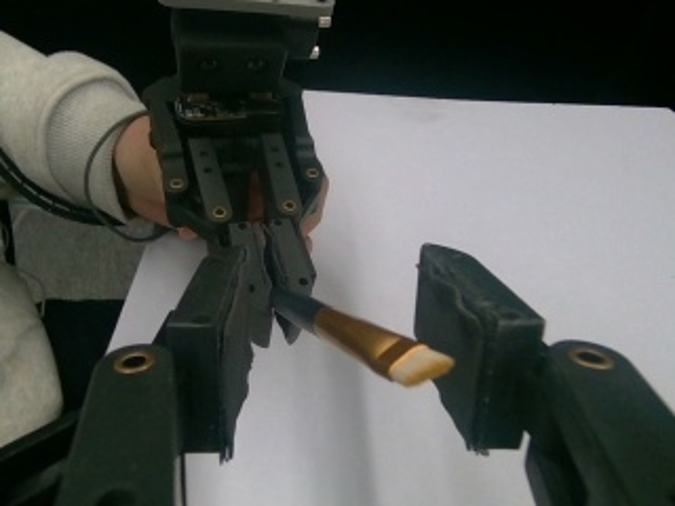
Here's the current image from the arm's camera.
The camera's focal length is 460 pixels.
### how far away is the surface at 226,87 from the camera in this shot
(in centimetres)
20.2 cm

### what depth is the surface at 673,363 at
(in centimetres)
27.9 cm

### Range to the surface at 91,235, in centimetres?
129.5 cm

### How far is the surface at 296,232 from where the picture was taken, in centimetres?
17.3 cm

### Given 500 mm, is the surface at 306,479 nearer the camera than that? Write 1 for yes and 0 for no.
1

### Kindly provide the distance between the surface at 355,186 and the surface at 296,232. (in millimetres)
205 mm

